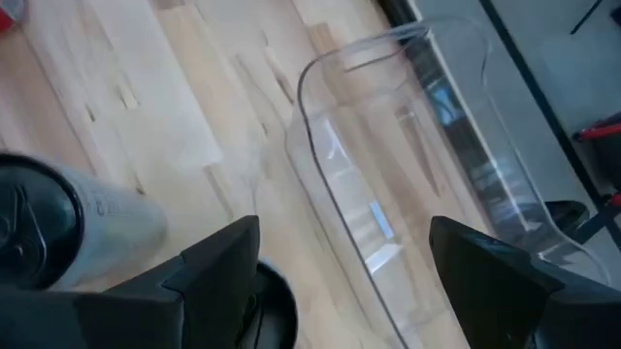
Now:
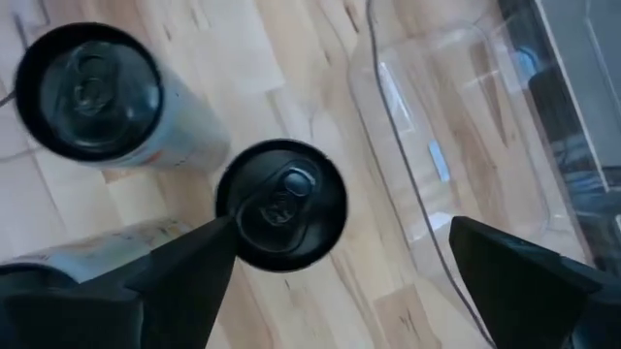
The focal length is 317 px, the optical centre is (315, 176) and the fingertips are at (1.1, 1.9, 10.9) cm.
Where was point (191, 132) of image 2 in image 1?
[123, 231]
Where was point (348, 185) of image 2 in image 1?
[297, 256]
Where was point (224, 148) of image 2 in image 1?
[162, 232]
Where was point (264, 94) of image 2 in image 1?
[202, 170]
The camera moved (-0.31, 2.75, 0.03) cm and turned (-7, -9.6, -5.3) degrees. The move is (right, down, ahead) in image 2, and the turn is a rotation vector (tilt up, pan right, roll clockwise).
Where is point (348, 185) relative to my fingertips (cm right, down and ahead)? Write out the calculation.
Match in image 1: (297, 256)
Lens distortion: small
Without the rotation = (297, 256) rotated by (7, 9.6, 5.3) degrees = (345, 216)
Shift in y = 216 - 185 = 31 px
Pixels from centre = 216 - 176 = 40 px
Depth = (focal length × move down - pixels from centre × move ahead) / shift = (317 × 2.75 - 40 × 0.03) / 31 = (871.75 - 1.2) / 31 = 870.55 / 31 = 28.1 cm
Right of the camera = (x - centre x) × depth / focal length = (348 - 315) × 28.1 / 317 = 2.9 cm
Down from the camera = (y - centre y) × depth / focal length = (185 - 176) × 28.1 / 317 = 0.8 cm
Offset = (right, down, depth) - fingertips = (2.9, 0.8, 28.1) - (1.1, 1.9, 10.9) = (1.8, -1.1, 17.2) cm
Would closing now pinch that exact spot? no
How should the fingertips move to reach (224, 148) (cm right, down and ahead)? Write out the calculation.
Match in image 1: (162, 232)
Lens distortion: small
Without the rotation = (162, 232) rotated by (7, 9.6, 5.3) degrees = (222, 180)
Shift in y = 180 - 148 = 32 px
Pixels from centre = 180 - 176 = 4 px
Depth = (focal length × move down - pixels from centre × move ahead) / shift = (317 × 2.75 - 4 × 0.03) / 32 = (871.75 - 0.12) / 32 = 871.63 / 32 = 27.2 cm
Right of the camera = (x - centre x) × depth / focal length = (224 - 315) × 27.2 / 317 = -7.8 cm
Down from the camera = (y - centre y) × depth / focal length = (148 - 176) × 27.2 / 317 = -2.4 cm
Offset = (right, down, depth) - fingertips = (-7.8, -2.4, 27.2) - (1.1, 1.9, 10.9) = (-8.9, -4.3, 16.3) cm
Would closing now pinch that exact spot? no
